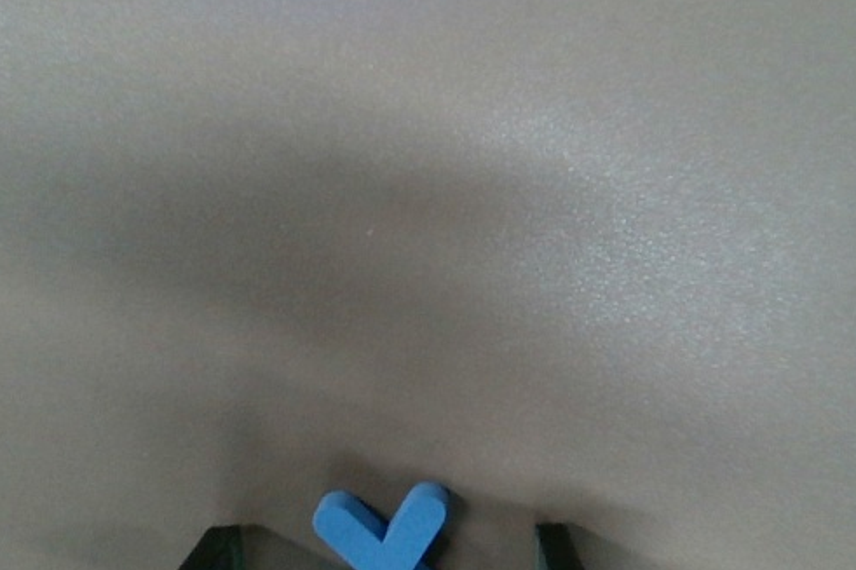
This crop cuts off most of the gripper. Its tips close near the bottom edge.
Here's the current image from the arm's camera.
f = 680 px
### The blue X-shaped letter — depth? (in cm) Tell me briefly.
The depth is 14.4 cm.

